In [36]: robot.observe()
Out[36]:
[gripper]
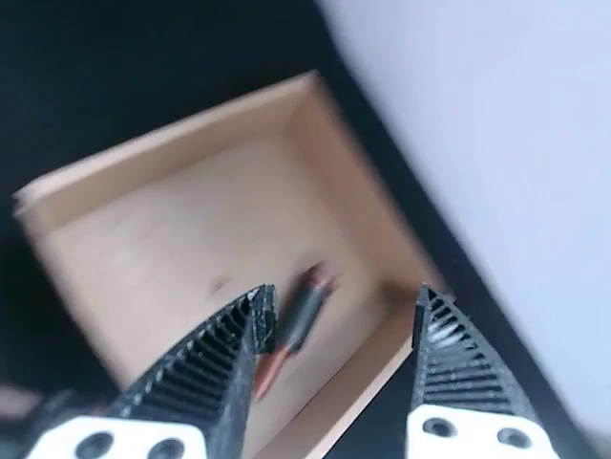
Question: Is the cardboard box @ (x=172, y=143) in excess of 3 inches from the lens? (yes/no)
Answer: yes

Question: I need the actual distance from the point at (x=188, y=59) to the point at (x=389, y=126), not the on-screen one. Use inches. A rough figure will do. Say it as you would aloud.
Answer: six inches

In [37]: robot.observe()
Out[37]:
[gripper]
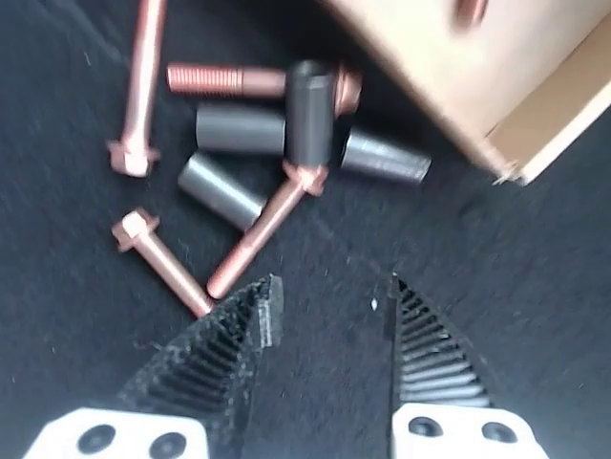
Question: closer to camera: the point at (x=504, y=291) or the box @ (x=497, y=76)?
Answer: the box @ (x=497, y=76)

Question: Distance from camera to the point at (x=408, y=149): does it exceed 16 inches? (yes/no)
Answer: no

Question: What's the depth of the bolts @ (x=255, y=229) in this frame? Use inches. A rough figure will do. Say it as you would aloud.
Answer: seven inches

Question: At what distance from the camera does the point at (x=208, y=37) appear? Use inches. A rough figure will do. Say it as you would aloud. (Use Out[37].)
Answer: seven inches

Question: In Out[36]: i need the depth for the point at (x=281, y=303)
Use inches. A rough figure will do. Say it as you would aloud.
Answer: nine inches

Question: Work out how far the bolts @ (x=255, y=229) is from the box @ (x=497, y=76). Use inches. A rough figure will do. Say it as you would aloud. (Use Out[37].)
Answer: five inches

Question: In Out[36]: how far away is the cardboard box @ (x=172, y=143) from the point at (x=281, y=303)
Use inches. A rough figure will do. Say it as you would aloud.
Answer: four inches

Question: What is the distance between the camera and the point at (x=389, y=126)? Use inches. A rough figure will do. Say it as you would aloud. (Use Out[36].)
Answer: twelve inches

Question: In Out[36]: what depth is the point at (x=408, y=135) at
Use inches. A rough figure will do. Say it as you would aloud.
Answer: twelve inches

